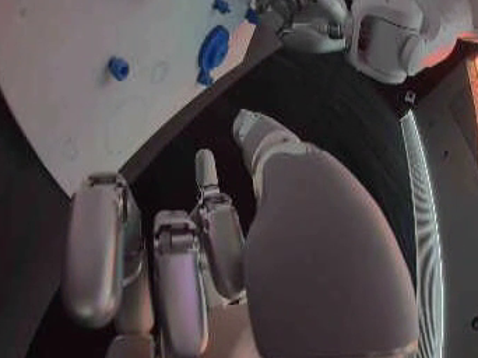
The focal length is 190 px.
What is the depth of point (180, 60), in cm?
20.3
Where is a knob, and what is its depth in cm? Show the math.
Position in the image: (213, 48)
Opposite edges: (198, 81), (224, 28)
Size in the image = √((224 − 198)² + (81 − 28)²) = 59 px
Actual size ≈ 7.6 cm
Depth = focal length × actual size / size in the image = 190 × 7.6 / 59 = 24.5 cm
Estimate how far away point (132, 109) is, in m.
0.173
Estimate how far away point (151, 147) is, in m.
0.287
